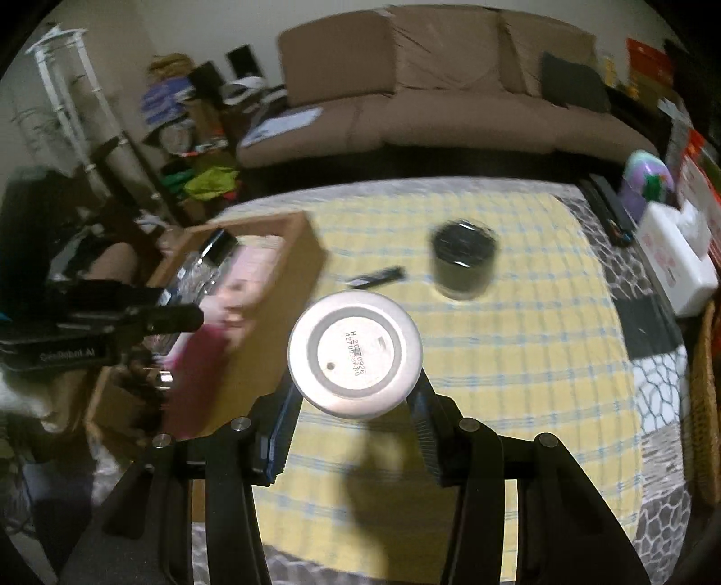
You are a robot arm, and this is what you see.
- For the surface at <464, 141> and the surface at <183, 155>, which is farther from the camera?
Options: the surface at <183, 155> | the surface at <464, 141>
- the surface at <183, 155>
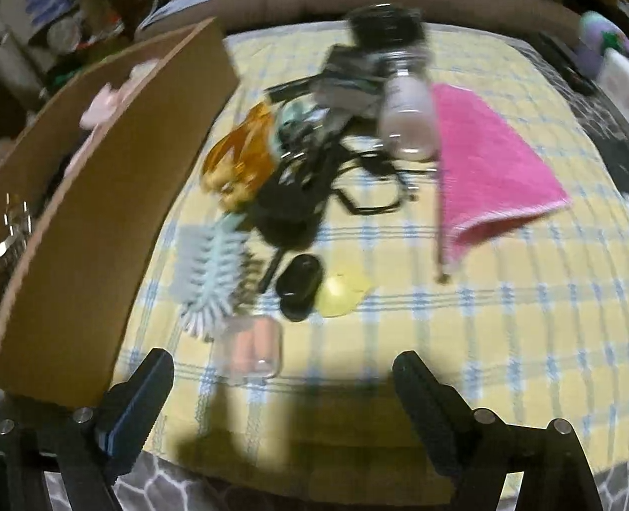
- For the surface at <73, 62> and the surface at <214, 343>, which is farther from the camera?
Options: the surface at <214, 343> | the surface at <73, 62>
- the surface at <73, 62>
